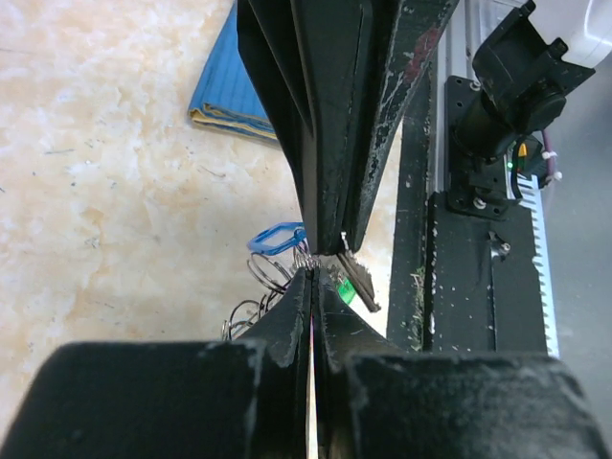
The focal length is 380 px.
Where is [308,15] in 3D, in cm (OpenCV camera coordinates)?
(0.1, -4.4, 7.7)

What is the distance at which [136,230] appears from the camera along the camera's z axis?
1.087 feet

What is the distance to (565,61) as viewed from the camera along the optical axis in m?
0.284

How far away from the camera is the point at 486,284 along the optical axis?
0.363 m

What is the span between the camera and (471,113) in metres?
0.392

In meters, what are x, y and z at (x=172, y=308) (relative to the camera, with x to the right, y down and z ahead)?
(-0.110, 0.065, 0.309)

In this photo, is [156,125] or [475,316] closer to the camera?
[475,316]

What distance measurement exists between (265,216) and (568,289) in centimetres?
31.6

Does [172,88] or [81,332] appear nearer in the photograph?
[81,332]

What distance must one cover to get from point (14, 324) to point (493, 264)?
16.57 inches

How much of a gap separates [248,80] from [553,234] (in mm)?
370

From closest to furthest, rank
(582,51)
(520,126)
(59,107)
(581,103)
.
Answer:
(582,51) → (520,126) → (59,107) → (581,103)

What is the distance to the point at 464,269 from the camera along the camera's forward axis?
1.201ft

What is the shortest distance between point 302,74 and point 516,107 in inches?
11.94

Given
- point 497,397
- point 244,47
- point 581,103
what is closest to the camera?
point 497,397

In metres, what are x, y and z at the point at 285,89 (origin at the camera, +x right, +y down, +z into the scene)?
(-0.006, -0.045, 0.120)

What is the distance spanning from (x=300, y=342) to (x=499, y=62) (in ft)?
1.105

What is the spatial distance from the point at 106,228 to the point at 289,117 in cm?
26.8

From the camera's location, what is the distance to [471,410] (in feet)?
0.098

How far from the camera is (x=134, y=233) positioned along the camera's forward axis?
0.330 m

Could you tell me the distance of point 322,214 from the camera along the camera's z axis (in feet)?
0.326

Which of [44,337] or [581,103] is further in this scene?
[581,103]

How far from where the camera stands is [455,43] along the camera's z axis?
514 mm
